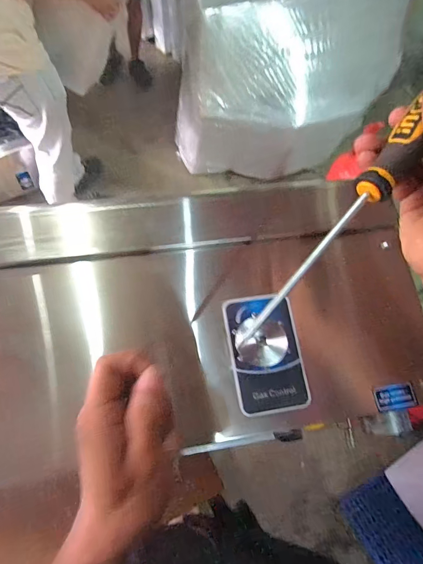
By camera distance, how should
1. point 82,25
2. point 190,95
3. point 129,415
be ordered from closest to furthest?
1. point 129,415
2. point 82,25
3. point 190,95

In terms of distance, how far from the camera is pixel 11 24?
3.570ft

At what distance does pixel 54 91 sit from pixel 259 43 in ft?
3.299

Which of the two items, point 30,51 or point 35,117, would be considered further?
point 35,117

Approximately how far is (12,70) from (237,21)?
104.9 cm

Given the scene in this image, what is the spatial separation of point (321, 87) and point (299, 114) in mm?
165

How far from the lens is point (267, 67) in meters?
1.780

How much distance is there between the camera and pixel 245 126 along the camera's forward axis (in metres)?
1.967

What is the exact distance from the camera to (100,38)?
1362 millimetres

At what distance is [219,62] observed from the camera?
1716 mm

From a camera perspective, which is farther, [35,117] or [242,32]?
[242,32]

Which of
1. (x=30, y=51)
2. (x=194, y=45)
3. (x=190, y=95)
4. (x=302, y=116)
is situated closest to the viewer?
(x=30, y=51)

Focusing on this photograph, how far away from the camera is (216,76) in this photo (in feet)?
5.809

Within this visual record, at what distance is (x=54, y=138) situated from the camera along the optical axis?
4.711ft

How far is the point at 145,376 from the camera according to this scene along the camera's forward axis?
220 mm

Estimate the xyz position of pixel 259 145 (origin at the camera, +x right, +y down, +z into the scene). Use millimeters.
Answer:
(258, -765, 2043)

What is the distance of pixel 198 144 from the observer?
6.750ft

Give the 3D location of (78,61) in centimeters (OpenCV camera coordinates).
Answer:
(-54.8, -88.6, 141.4)

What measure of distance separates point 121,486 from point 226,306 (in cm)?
20.4

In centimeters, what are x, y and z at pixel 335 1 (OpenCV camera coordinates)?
(62.2, -144.2, 192.8)

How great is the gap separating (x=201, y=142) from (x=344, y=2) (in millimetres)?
1000

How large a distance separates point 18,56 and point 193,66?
34.79 inches

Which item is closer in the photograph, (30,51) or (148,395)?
(148,395)
